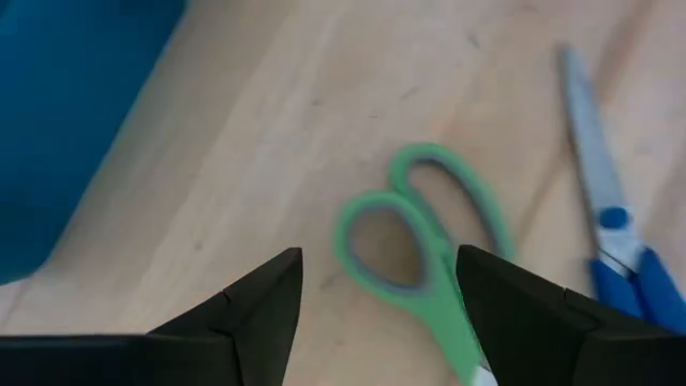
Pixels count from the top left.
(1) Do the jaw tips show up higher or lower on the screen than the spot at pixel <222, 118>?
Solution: Lower
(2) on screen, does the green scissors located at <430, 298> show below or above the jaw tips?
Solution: Below
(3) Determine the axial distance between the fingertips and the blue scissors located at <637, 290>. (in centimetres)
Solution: Approx. 2.6 centimetres
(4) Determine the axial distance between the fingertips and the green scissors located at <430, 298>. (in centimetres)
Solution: Approx. 2.2 centimetres
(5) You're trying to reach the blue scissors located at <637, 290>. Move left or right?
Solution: Right
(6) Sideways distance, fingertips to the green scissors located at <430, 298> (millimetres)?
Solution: Right: 24 millimetres
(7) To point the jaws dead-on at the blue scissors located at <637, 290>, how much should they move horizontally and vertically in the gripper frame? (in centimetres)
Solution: Right: 11.2 centimetres, down: 3.1 centimetres
